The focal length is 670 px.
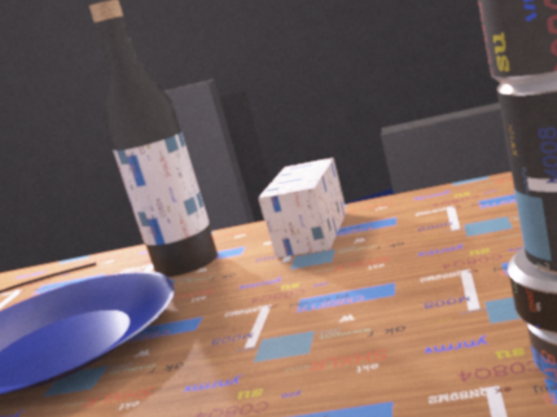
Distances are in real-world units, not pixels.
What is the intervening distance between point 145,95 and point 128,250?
271 mm

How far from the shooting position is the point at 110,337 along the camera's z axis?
24.92 inches

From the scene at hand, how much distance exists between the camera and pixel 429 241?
65.9 cm

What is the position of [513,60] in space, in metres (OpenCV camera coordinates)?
(0.119, -0.075, 0.332)

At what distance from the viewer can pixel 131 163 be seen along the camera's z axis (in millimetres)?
731

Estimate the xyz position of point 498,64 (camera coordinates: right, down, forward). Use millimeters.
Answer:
(115, -76, 344)

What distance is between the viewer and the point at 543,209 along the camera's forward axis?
35.2cm

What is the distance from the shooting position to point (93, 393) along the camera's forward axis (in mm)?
544

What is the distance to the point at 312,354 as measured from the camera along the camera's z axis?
506 millimetres

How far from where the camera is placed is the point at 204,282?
71.8 centimetres

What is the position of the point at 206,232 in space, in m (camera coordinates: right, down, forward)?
(-0.082, 0.027, 0.774)

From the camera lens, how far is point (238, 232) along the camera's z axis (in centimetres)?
86.3

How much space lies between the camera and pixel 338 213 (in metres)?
0.782
